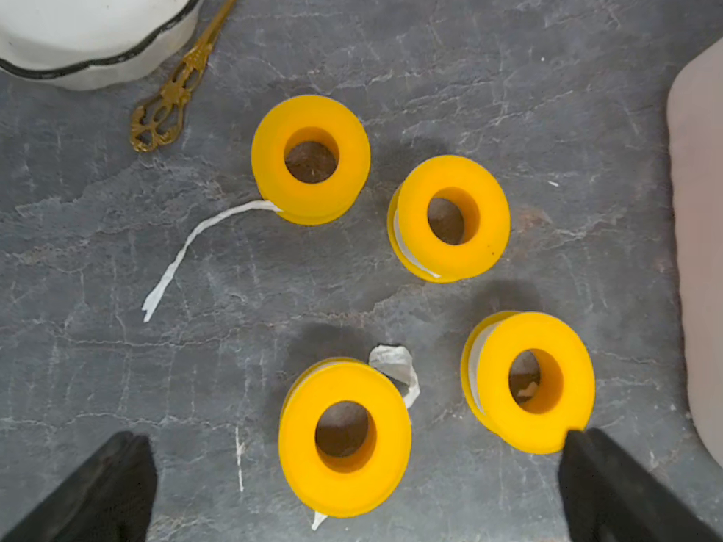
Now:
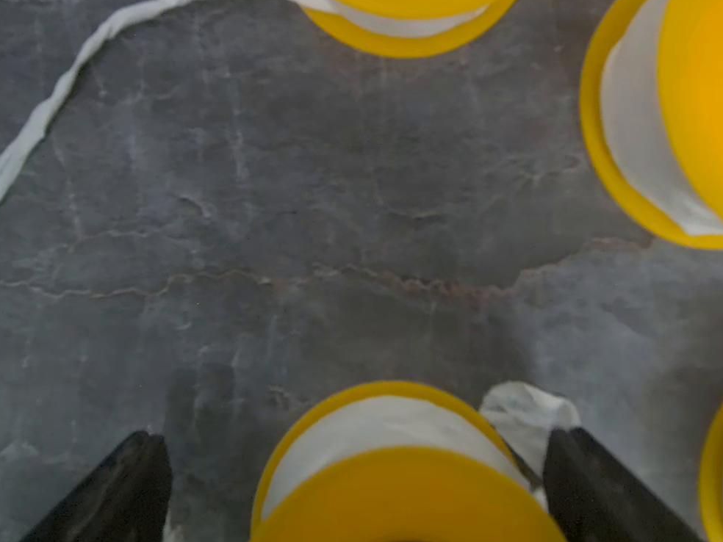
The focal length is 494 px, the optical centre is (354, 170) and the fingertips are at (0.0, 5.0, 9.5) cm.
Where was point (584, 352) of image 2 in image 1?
[405, 333]
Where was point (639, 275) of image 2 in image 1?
[422, 297]
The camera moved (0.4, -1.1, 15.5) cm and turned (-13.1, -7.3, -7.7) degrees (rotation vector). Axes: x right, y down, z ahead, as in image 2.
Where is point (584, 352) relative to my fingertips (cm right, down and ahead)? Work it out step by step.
In image 1: (405, 333)
Lens distortion: small
With the camera's turn undone = (405, 333) rotated by (13.1, 7.3, 7.7) degrees = (451, 226)
Parallax in x = 451 - 584 = -133 px
Pixels from centre = 451 - 354 = 97 px
Depth = (focal length · move right - pixels from centre · move ahead) / parallax = (494 · 0.4 - 97 · 15.5) / (-133) = (197.6 - 1503.5) / (-133) = -1305.9 / (-133) = 9.8 cm
Right of the camera ≈ 4.6 cm
Down from the camera ≈ 3.4 cm
From the fingertips = (right, down, depth) - fingertips = (4.6, 3.4, 9.8) - (0.0, 5.0, 9.5) = (4.6, -1.6, 0.3) cm
If I closed now, would that point be between the fingertips? maybe
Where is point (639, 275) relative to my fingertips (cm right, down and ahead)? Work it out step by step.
In image 1: (422, 297)
Lens distortion: small
With the camera's turn undone = (422, 297) rotated by (13.1, 7.3, 7.7) degrees = (474, 195)
Parallax in x = 474 - 639 = -165 px
Pixels from centre = 474 - 354 = 120 px
Depth = (focal length · move right - pixels from centre · move ahead) / parallax = (494 · 0.4 - 120 · 15.5) / (-165) = (197.6 - 1860) / (-165) = -1662.4 / (-165) = 10.1 cm
Right of the camera = (x - centre x) · depth / focal length = (639 - 354) · 10.1 / 494 = 5.8 cm
Down from the camera = (y - centre y) · depth / focal length = (275 - 170) · 10.1 / 494 = 2.1 cm
From the fingertips = (right, down, depth) - fingertips = (5.8, 2.1, 10.1) - (0.0, 5.0, 9.5) = (5.8, -2.9, 0.6) cm
If I closed now, would that point be between the fingertips? no
